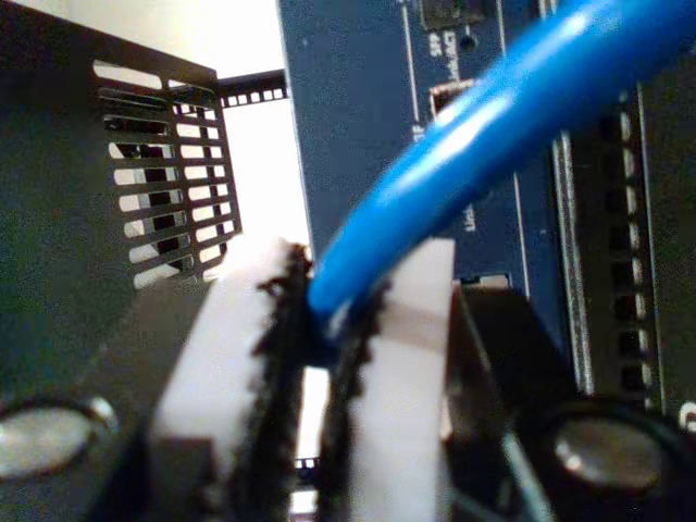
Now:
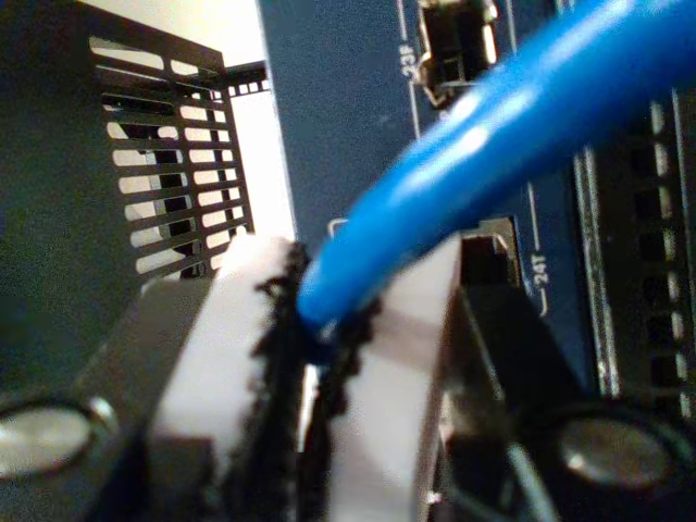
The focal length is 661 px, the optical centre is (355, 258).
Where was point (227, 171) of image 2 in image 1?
[219, 186]
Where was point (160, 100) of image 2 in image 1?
[157, 119]
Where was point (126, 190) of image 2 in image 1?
[125, 209]
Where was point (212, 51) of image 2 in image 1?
[208, 70]
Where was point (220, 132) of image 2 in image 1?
[212, 148]
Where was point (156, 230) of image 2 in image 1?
[152, 245]
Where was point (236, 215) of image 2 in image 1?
[227, 230]
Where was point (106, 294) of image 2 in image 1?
[105, 309]
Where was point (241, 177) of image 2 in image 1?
[232, 192]
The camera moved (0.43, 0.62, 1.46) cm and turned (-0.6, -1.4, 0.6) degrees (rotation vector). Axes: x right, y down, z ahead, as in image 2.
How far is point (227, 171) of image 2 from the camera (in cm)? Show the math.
In image 1: (219, 186)
Lens distortion: small
With the camera's turn undone = (219, 186) rotated by (0.6, 1.4, -0.6) degrees = (235, 181)
Parallax in y = 181 − 171 = 10 px
Pixels from centre = 181 − 258 = -77 px
Depth = (focal length × move down − pixels from centre × move ahead) ÷ parallax = (661 × 0.62 − (-77) × 1.46) ÷ 10 = (409.82 − (-112.42)) ÷ 10 = 522.24 ÷ 10 = 52.2 cm
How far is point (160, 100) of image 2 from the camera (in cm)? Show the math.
In image 1: (157, 119)
Lens distortion: small
With the camera's turn undone = (157, 119) rotated by (0.6, 1.4, -0.6) degrees = (173, 115)
Parallax in y = 115 − 100 = 15 px
Pixels from centre = 115 − 258 = -143 px
Depth = (focal length × move down − pixels from centre × move ahead) ÷ parallax = (661 × 0.62 − (-143) × 1.46) ÷ 15 = (409.82 − (-208.78)) ÷ 15 = 618.6 ÷ 15 = 41.2 cm
